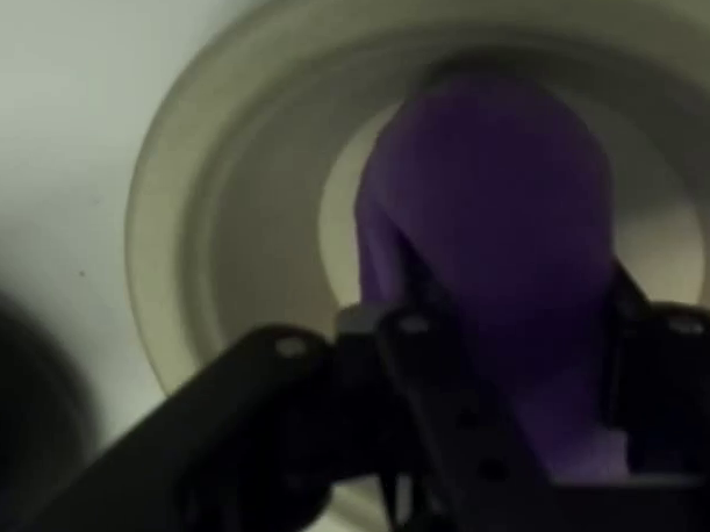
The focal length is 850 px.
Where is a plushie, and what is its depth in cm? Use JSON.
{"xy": [493, 179], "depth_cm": 14.7}
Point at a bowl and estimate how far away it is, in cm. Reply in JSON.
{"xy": [167, 228], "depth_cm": 18.1}
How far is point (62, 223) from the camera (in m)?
0.242
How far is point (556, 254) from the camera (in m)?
0.143
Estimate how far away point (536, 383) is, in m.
0.142
